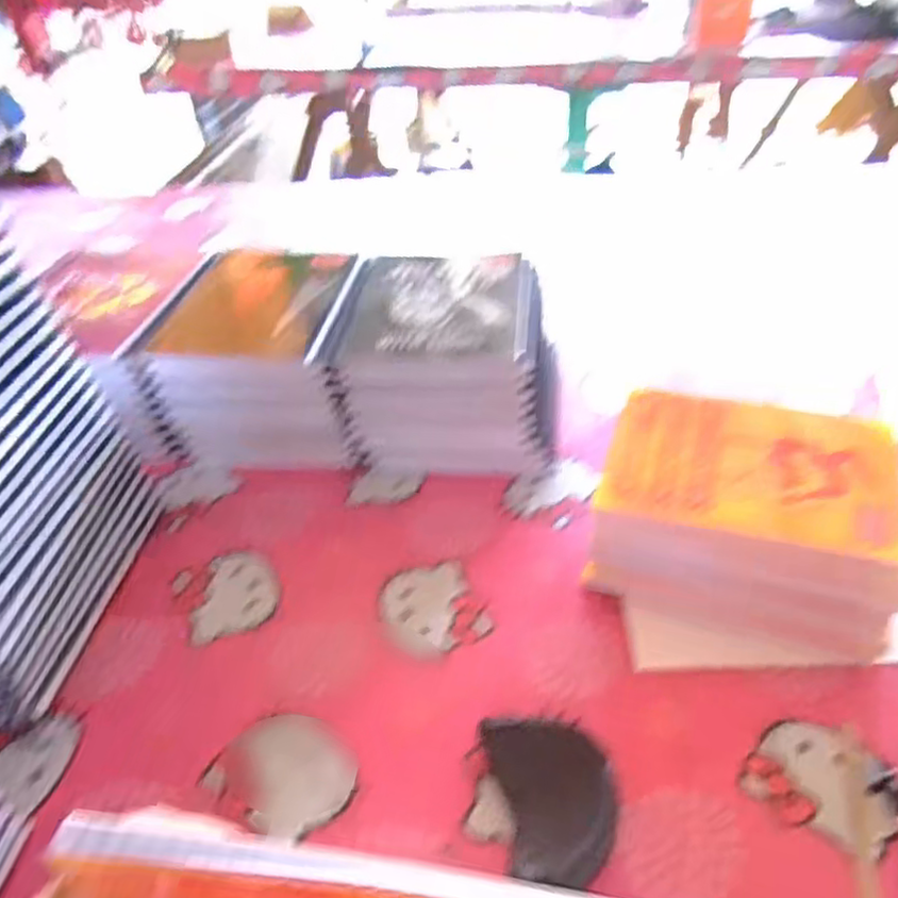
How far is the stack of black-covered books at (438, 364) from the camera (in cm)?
66.9
